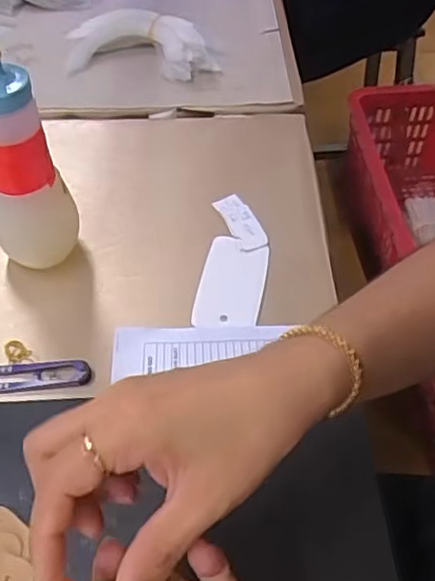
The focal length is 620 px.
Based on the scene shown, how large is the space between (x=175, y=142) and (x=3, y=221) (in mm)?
223

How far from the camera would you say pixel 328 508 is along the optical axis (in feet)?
1.354

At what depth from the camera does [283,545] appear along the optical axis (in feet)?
1.335

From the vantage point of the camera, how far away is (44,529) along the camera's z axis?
0.816ft

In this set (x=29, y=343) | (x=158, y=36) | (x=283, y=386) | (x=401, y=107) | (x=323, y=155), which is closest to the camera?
(x=283, y=386)

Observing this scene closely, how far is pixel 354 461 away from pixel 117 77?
1.631 feet

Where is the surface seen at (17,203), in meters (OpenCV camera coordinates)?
(-0.165, -0.072, 0.494)

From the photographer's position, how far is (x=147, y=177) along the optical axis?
0.614m

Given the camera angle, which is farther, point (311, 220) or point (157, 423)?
point (311, 220)

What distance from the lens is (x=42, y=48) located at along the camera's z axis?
71.4 centimetres

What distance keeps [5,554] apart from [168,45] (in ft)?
1.823

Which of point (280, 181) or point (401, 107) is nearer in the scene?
point (280, 181)

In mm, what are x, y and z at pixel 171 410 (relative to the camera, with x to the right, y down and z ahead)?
(-19, 49, 262)

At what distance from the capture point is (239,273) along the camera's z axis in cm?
53.2

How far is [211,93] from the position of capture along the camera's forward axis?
686 mm

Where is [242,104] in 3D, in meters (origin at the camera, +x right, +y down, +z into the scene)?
(0.028, -0.210, 0.681)

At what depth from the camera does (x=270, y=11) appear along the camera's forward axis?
3.279 feet

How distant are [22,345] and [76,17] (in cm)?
50.6

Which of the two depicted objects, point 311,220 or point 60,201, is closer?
point 60,201

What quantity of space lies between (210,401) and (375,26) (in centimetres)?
101.9

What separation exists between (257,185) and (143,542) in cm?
41.7

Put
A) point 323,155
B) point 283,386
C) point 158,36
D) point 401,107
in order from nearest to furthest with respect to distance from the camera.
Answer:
1. point 283,386
2. point 158,36
3. point 401,107
4. point 323,155

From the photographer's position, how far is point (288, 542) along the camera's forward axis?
0.407m
